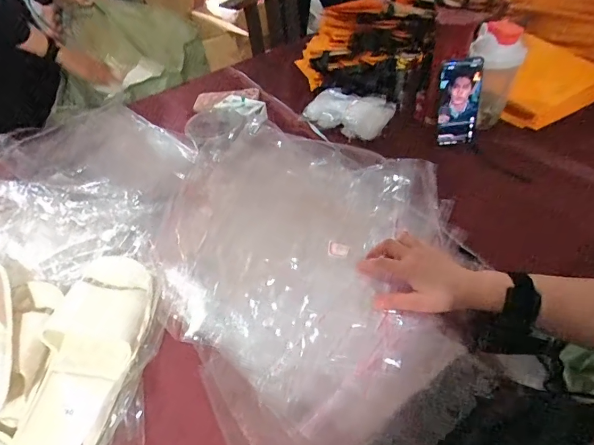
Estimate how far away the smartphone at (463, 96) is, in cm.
74.1
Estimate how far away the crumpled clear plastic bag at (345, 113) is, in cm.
86.3
